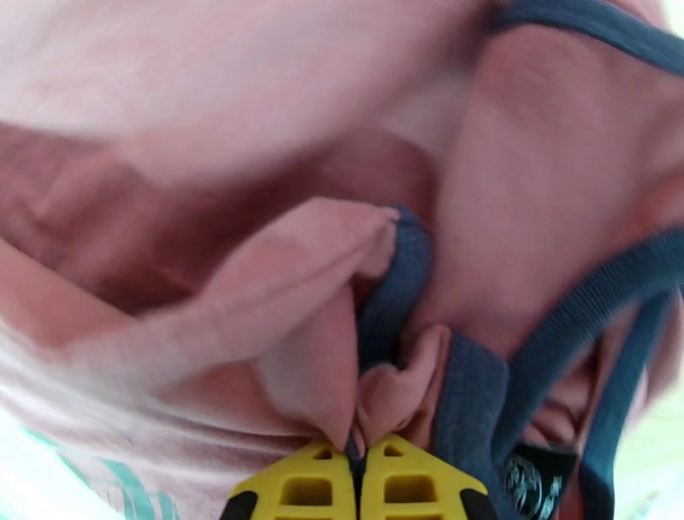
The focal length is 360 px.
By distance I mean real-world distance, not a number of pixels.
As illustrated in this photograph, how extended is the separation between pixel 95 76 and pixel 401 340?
0.117 m

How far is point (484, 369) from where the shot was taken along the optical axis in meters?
0.083

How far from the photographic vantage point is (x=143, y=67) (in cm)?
7.2

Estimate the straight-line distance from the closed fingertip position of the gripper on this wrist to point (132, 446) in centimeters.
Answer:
7.7

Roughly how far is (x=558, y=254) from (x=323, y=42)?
8.2cm

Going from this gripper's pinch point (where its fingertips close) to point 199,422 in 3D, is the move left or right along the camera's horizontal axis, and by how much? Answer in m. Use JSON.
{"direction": "left", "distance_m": 0.044}

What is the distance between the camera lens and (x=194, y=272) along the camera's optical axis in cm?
8.7

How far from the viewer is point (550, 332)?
0.280ft

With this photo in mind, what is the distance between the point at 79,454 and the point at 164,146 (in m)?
0.119

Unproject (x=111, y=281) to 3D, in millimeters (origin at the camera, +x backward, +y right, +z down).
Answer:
(-83, -67, 3)

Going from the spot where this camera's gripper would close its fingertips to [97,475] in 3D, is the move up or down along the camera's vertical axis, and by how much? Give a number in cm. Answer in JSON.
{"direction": "down", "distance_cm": 3.4}

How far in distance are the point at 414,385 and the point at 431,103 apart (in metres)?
0.072

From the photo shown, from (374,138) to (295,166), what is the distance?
0.021 m

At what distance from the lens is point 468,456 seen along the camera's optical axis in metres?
0.081

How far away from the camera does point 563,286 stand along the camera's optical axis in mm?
85

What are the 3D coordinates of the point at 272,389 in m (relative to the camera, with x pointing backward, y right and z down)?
(-0.083, -0.020, 0.029)

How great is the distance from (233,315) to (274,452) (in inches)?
1.76

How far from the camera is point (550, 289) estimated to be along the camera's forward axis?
85 millimetres

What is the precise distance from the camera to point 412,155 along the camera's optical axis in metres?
0.088

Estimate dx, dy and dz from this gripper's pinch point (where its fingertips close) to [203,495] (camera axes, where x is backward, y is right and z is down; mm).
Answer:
(-9, -55, 31)

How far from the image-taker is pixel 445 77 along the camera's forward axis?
85 mm

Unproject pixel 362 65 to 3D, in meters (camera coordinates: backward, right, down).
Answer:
(-0.081, 0.002, -0.052)
